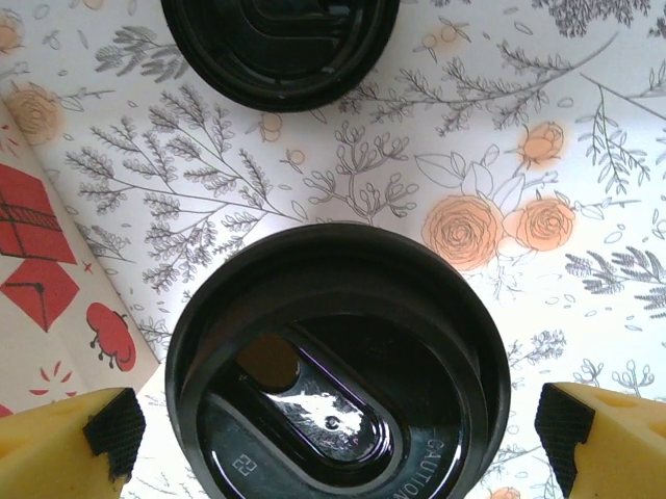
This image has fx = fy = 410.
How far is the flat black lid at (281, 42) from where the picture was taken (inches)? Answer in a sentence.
The flat black lid at (281, 42) sits 6.7 in from the camera.
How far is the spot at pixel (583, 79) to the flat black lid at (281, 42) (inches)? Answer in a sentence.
The real-world distance between the spot at pixel (583, 79) and the flat black lid at (281, 42) is approximately 5.4 in.
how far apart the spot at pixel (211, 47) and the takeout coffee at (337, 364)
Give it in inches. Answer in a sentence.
The estimated distance from the takeout coffee at (337, 364) to the spot at pixel (211, 47) is 5.3 in.
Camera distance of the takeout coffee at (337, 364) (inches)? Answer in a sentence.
In camera coordinates, the takeout coffee at (337, 364) has a depth of 4.2 in.
